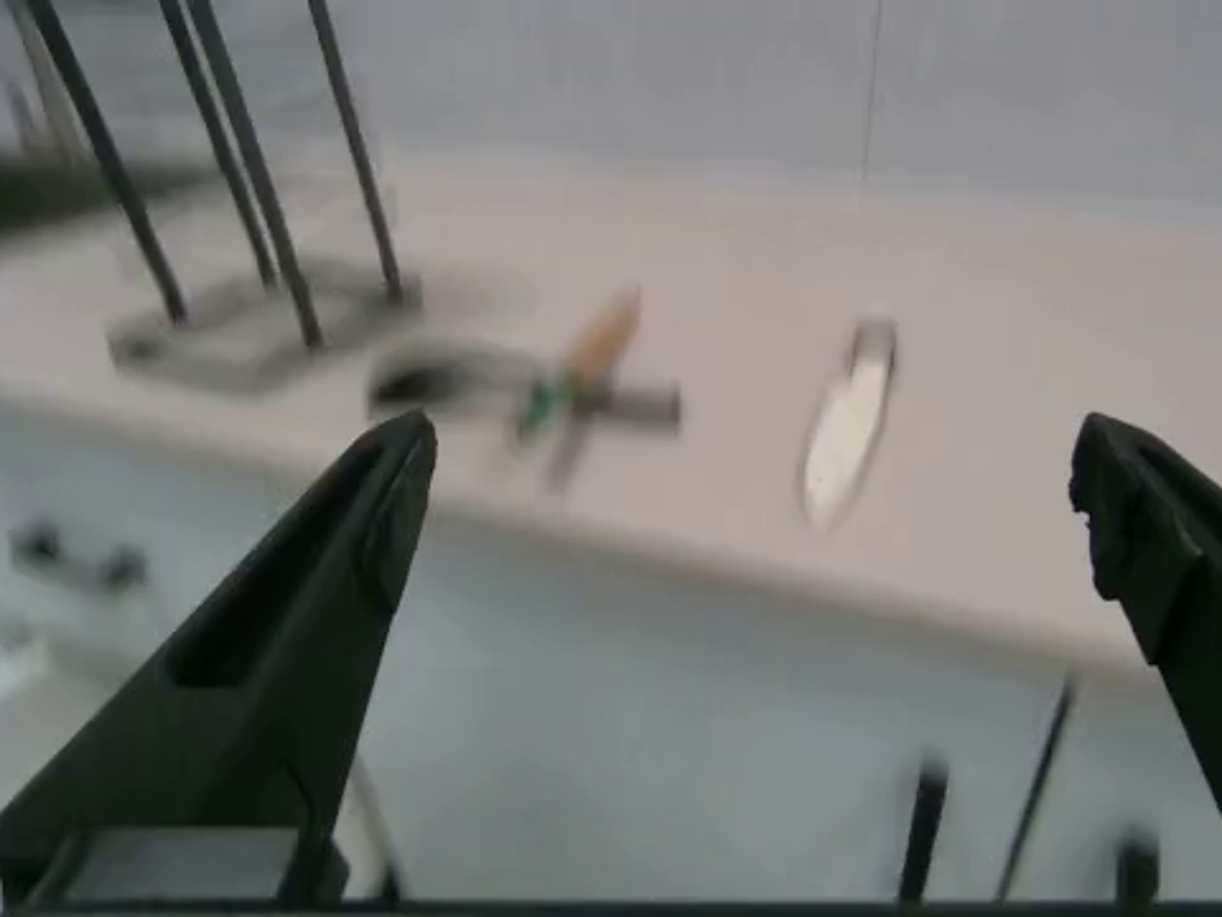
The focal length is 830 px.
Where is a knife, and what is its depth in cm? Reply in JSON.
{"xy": [846, 447], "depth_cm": 39.5}
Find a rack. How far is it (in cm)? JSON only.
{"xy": [283, 255], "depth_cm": 46.4}
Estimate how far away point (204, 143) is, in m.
1.098
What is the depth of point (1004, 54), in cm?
74.7
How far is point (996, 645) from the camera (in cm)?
31.1
